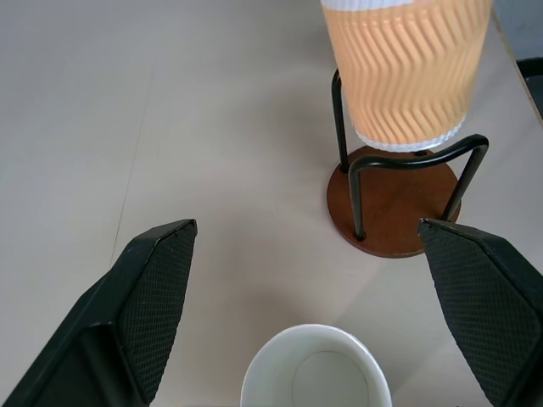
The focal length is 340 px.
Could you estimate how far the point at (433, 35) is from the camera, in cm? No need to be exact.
Approx. 13 centimetres
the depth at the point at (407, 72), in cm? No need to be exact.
Approx. 14 centimetres
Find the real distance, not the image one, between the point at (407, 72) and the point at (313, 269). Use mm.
Approx. 177 millimetres
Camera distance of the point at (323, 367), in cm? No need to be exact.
Approx. 25 centimetres
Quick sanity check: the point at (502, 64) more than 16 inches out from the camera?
No
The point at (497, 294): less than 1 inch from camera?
No
